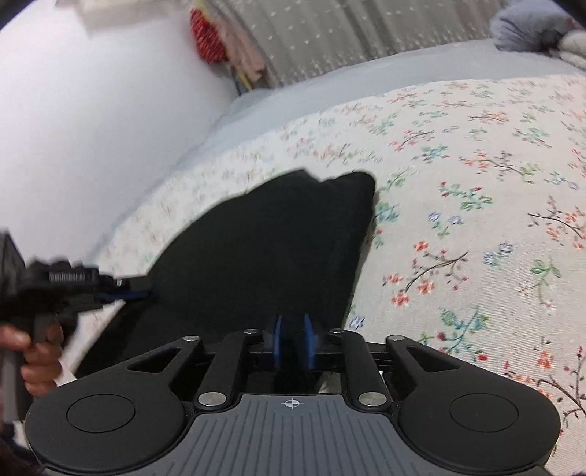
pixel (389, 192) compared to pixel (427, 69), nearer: pixel (389, 192)
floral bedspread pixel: (476, 220)
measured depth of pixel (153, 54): 1.465 meters
